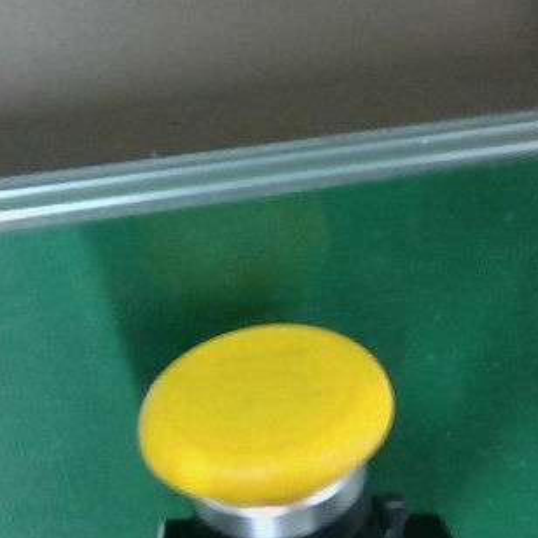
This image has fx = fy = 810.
- What's the yellow mushroom-capped push-button at column 266, row 413's width? Answer in a sentence.
- The yellow mushroom-capped push-button at column 266, row 413 has a width of 1.6 inches.
- Where along the depth axis is the yellow mushroom-capped push-button at column 266, row 413, counting from the camera? Answer in a sentence.
- Relative to the camera, the yellow mushroom-capped push-button at column 266, row 413 sits at a depth of 5.1 inches.
